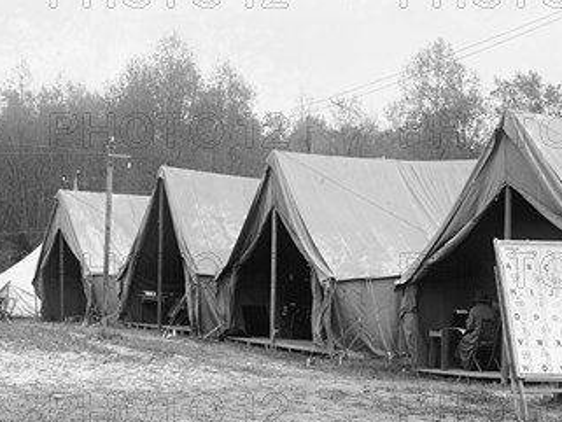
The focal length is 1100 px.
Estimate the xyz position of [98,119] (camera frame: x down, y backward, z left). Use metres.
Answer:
(-4.14, -49.51, 8.27)

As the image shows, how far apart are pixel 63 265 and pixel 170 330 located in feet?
28.1

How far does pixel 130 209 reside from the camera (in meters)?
30.1

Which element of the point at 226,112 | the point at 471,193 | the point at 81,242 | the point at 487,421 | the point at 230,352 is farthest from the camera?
the point at 226,112

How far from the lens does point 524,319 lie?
10.5 meters

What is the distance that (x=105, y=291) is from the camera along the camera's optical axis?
24.1 metres

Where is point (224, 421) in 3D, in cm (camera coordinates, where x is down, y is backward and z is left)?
(177, -921, 47)

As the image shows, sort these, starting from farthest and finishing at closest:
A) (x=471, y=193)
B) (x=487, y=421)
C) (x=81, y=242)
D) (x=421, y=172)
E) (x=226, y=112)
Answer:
(x=226, y=112)
(x=81, y=242)
(x=421, y=172)
(x=471, y=193)
(x=487, y=421)

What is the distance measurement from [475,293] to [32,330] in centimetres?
1131

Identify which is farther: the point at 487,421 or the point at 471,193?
the point at 471,193

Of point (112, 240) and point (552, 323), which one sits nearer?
point (552, 323)

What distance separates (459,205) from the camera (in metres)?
14.4

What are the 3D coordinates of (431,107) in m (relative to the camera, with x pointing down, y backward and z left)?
(-4.33, -46.53, -6.30)

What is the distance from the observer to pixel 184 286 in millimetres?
24916

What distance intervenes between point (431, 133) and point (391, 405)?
3427 cm

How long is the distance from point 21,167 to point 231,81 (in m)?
10.8

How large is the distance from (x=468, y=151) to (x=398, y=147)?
3.14m

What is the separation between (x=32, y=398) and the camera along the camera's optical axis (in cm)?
1072

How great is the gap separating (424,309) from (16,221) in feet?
133

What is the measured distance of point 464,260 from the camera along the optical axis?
52.2 ft

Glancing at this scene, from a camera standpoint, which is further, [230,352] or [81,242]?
[81,242]

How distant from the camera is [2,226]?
52118 mm

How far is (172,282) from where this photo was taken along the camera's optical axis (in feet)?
84.1
